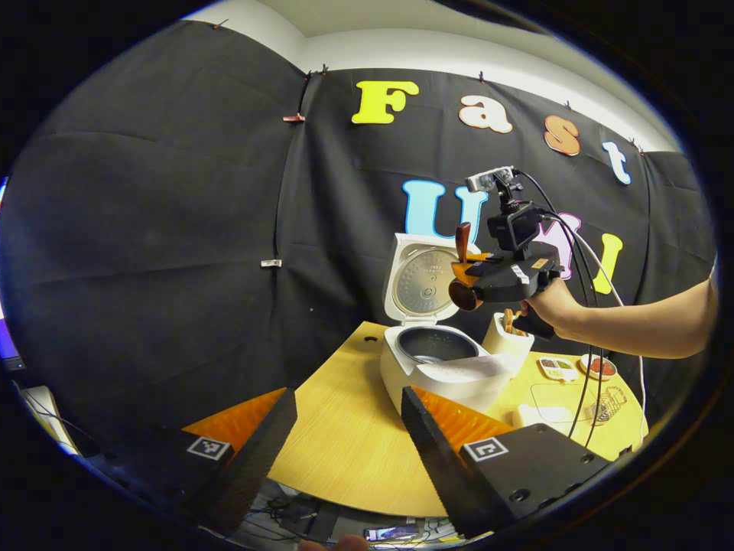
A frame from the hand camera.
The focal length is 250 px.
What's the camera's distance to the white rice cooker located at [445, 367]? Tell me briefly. Measured from the camera, the white rice cooker located at [445, 367] is 0.408m away.
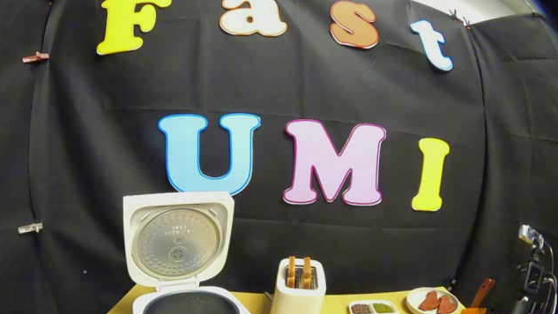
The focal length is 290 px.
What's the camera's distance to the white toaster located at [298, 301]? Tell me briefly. Measured from the camera, the white toaster located at [298, 301] is 0.601m away.
